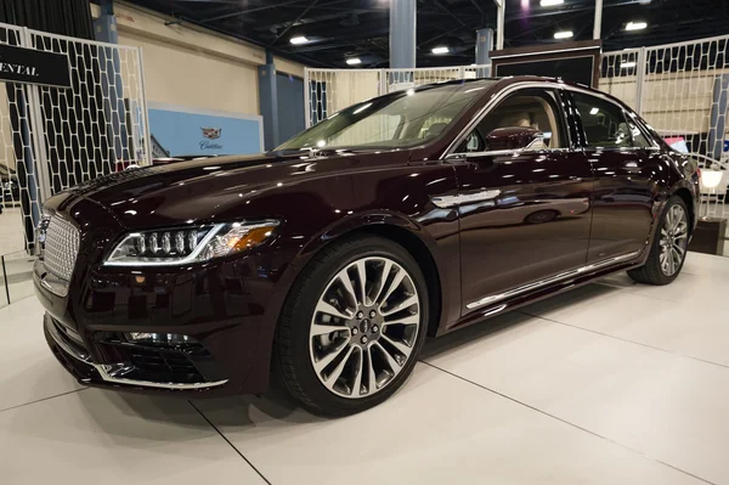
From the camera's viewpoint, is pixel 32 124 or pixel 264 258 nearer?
pixel 264 258

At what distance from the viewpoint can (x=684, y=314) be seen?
8.89 ft

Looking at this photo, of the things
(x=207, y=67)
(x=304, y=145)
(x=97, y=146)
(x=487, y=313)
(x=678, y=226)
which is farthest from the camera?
(x=207, y=67)

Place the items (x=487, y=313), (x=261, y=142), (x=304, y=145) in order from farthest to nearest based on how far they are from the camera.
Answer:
1. (x=261, y=142)
2. (x=304, y=145)
3. (x=487, y=313)

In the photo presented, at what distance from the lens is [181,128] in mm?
8680

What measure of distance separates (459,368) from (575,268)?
929 millimetres

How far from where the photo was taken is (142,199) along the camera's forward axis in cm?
139

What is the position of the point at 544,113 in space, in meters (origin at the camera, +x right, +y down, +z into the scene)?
(0.95, -0.68, 2.46)

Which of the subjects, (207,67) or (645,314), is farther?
(207,67)

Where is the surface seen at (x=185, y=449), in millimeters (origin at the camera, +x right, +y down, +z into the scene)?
(-577, 665, 1509)

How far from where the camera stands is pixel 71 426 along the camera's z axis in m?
1.65

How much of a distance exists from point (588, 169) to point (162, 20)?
39.0 ft

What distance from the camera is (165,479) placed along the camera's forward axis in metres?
1.37

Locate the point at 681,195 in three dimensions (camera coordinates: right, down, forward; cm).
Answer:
(216, -32, 320)

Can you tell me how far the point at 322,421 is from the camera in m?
1.66

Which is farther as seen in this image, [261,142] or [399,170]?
[261,142]

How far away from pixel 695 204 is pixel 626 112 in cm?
94

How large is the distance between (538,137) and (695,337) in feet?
4.43

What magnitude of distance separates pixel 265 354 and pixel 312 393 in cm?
23

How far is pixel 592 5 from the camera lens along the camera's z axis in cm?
1136

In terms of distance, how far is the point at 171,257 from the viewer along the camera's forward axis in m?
1.33

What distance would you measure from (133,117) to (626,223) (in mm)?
4768

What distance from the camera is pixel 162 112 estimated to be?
820cm
